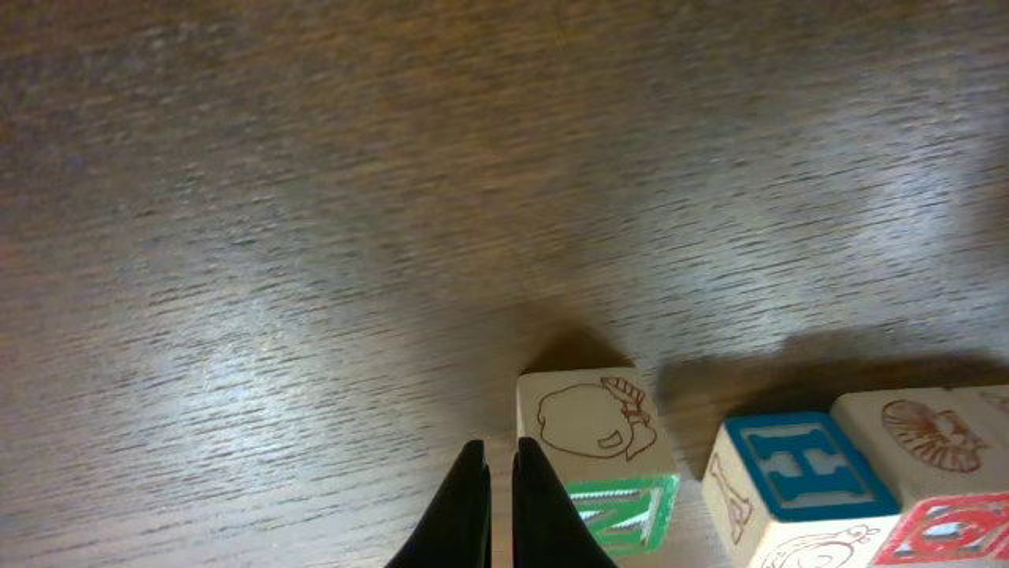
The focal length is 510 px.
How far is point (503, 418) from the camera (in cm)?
13.1
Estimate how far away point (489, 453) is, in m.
0.14
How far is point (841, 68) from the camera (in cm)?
8.6
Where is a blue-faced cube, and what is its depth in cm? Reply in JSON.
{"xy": [800, 504], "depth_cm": 11.5}
